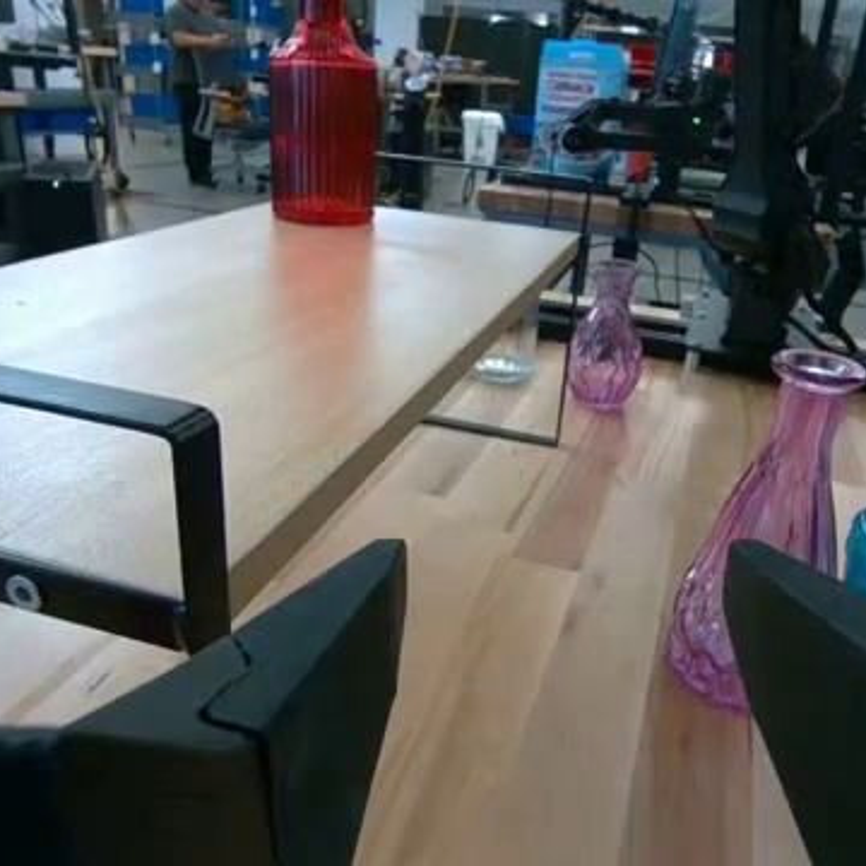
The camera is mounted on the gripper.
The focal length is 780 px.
- Taking error as where the robot ended minus where it should be, in image x increasing rightward: if it should be at the pink vase at <775, 513> but ended at the red vase at <321, 68>, is the error positive or negative?
- Negative
- Putting the pink vase at <775, 513> into the spot the red vase at <321, 68> currently occupies means moving it which way in the image, right or left?
- Left
